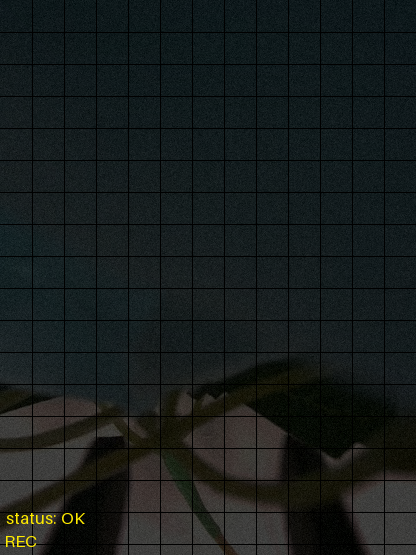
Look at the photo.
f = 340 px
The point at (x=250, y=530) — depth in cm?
Roughly 13.4 centimeters from the viewpoint.

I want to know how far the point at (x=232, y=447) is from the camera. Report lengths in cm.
Depth: 12.5 centimeters.

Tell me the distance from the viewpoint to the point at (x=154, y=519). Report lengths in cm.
Looks like 13.0 centimeters.

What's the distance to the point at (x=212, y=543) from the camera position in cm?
I'd say 13.5 centimeters.

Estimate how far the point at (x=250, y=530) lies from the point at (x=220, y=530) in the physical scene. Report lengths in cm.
Straight line: 1.2 centimeters.

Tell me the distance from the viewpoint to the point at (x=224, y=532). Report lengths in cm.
About 13.4 centimeters from the camera.

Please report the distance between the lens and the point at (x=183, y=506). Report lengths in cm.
About 13.0 centimeters.

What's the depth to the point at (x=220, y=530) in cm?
About 13.4 centimeters from the camera.

